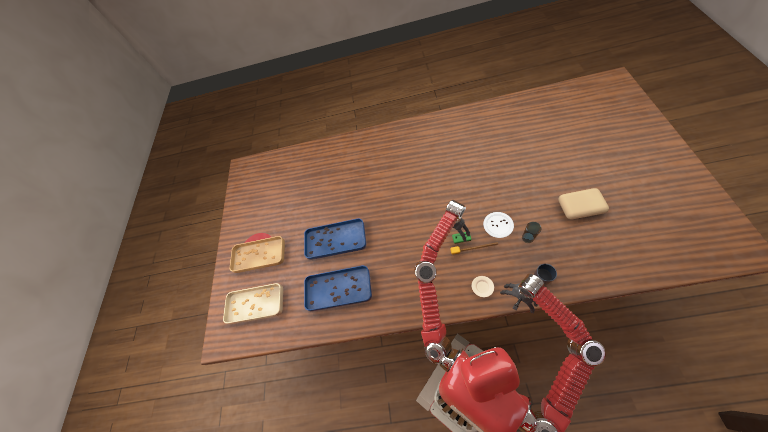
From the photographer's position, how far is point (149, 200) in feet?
12.05

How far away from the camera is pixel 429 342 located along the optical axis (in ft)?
4.45

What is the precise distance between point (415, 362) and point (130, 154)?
419.8 cm

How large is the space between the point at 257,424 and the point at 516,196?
256.5 centimetres

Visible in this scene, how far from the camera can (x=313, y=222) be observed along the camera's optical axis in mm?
2158

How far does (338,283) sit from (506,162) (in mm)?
1405

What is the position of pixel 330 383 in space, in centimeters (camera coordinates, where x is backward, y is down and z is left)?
(-237.0, 132.0, 42.1)

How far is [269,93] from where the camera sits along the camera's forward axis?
4.20 m

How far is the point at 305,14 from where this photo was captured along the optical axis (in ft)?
13.44

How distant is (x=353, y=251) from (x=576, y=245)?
1344mm

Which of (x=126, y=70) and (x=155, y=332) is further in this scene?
(x=126, y=70)

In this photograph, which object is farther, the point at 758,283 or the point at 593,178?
the point at 758,283

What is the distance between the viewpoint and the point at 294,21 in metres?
4.16

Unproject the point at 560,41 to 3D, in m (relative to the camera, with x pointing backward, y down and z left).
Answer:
(-3.624, -2.102, -2.127)

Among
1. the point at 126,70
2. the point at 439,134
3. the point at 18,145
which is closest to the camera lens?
the point at 439,134

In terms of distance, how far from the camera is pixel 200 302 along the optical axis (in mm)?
2907

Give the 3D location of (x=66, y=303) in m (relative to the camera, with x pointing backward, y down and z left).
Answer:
(-2.814, 0.819, 2.970)

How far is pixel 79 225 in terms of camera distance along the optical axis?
3056mm

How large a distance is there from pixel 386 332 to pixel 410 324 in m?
0.14

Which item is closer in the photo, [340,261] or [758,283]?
[340,261]

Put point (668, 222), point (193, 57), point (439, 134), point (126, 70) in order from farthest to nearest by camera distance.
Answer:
point (193, 57) > point (126, 70) > point (439, 134) > point (668, 222)

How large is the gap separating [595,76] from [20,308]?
497.9 centimetres

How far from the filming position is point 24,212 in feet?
8.68
